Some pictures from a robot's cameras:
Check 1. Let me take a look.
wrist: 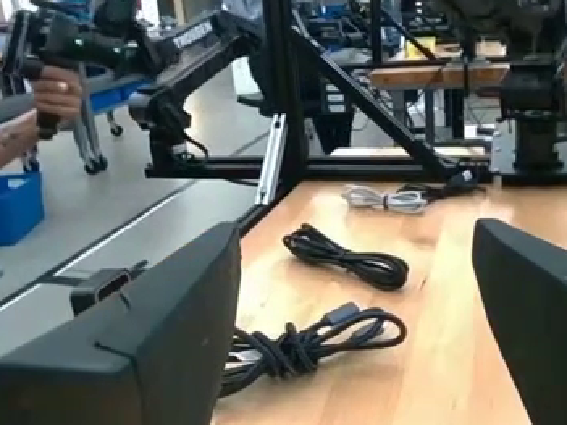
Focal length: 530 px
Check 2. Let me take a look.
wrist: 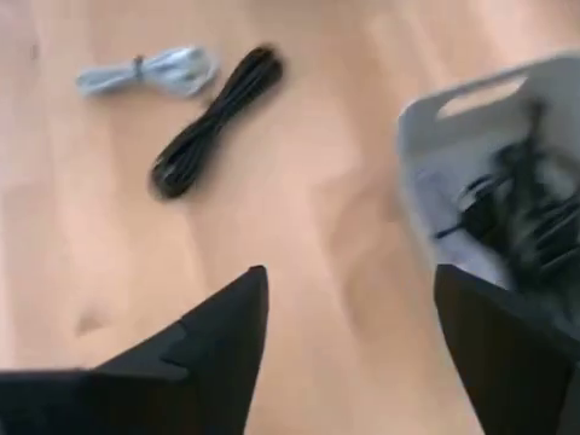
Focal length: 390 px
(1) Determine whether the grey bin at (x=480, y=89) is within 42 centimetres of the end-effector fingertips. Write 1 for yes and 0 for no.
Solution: 1
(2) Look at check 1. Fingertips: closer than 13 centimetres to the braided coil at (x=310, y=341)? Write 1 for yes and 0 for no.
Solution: 0
